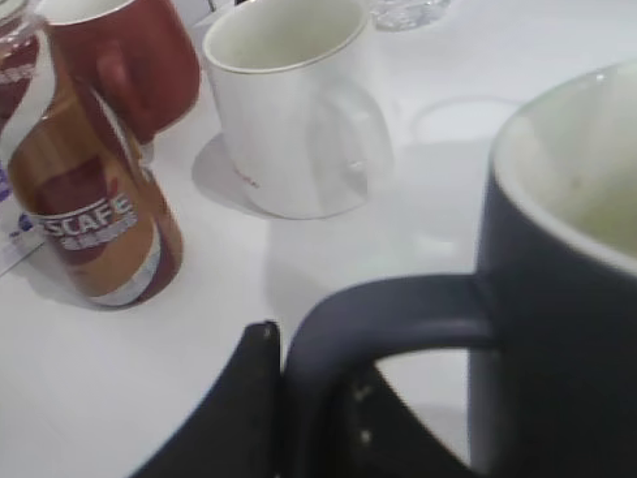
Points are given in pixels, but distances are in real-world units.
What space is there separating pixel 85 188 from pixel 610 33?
0.314m

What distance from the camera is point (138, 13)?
14.39 inches

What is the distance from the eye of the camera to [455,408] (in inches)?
9.39

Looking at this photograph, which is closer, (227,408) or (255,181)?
(227,408)

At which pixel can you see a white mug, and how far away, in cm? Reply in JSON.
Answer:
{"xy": [297, 91], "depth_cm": 27.3}

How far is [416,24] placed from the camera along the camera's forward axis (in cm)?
43.7

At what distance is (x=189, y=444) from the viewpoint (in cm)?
8.0

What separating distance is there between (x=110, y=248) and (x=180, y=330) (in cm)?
4.8

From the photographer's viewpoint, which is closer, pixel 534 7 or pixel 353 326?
pixel 353 326

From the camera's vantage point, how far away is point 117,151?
264mm

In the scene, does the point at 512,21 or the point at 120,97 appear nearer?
the point at 120,97

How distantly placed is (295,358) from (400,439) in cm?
2.4

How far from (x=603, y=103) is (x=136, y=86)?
30.8cm

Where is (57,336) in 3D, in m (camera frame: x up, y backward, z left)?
(-0.046, -0.300, 0.123)

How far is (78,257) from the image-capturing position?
0.909ft

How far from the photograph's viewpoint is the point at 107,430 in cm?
26.0

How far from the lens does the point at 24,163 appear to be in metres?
0.248

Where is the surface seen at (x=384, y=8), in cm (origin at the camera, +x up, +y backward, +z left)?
(15.8, -43.5, -4.6)
